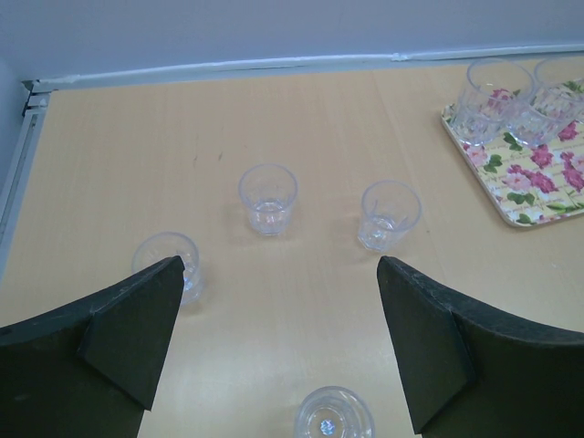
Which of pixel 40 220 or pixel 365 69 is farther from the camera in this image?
pixel 365 69

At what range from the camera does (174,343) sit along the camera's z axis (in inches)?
14.61

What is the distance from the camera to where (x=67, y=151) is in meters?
0.488

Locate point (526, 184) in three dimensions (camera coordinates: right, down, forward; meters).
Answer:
(0.314, -0.053, 0.478)

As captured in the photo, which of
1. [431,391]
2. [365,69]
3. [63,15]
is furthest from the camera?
[365,69]

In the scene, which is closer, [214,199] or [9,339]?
[9,339]

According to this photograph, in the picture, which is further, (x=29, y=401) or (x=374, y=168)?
(x=374, y=168)

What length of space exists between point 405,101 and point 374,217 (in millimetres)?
228

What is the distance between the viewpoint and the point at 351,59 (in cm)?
60.5

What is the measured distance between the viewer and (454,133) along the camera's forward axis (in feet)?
1.673

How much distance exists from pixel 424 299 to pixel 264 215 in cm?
32.3

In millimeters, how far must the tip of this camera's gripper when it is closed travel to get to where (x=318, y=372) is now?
253

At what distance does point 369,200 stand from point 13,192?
465mm

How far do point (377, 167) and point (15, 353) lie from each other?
46.8cm

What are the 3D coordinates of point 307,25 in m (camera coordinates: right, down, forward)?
(0.019, -0.309, 0.550)

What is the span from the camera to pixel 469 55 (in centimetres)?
62.5

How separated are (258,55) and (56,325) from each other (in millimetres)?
588

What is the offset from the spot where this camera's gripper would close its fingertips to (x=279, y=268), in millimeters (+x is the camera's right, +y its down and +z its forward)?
(-11, 35, 265)

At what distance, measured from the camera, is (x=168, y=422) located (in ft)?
1.102

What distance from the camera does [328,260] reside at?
42.1cm

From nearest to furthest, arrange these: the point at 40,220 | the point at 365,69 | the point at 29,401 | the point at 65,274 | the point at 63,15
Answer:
the point at 29,401 < the point at 65,274 < the point at 40,220 < the point at 63,15 < the point at 365,69

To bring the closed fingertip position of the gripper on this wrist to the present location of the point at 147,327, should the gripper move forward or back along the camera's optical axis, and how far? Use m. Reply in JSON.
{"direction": "back", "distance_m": 0.035}

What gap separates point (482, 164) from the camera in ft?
1.617

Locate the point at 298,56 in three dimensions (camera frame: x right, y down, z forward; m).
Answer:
(0.007, -0.281, 0.595)

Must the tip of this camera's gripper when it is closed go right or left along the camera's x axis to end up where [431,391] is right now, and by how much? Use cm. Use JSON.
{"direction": "right", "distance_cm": 4.3}

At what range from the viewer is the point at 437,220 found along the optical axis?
0.452m

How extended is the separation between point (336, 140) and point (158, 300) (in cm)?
42.8
